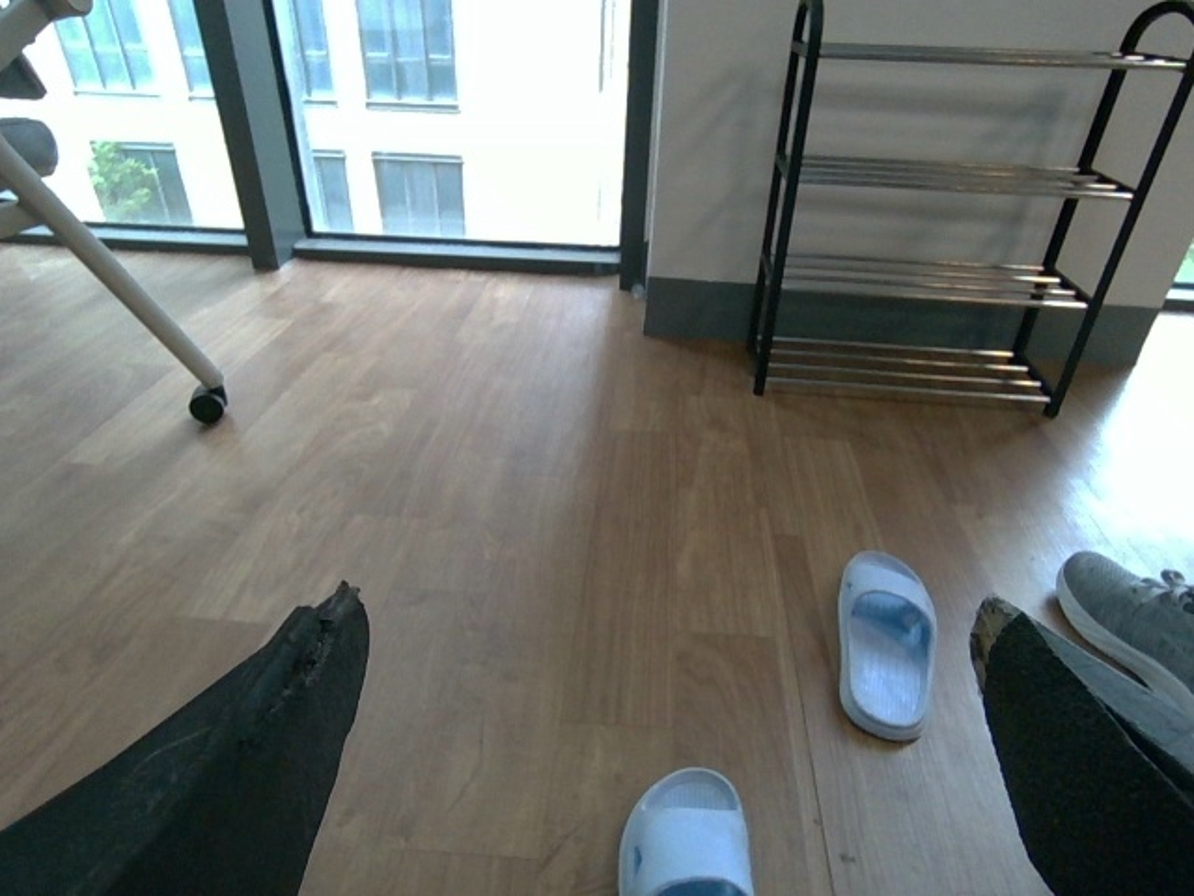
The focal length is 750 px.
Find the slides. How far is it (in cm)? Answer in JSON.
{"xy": [885, 641], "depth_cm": 73.7}
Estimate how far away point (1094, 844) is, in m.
0.08
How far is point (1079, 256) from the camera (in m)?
1.30
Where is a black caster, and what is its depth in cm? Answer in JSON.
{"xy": [206, 402], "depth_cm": 115.0}
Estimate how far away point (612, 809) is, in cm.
61.9
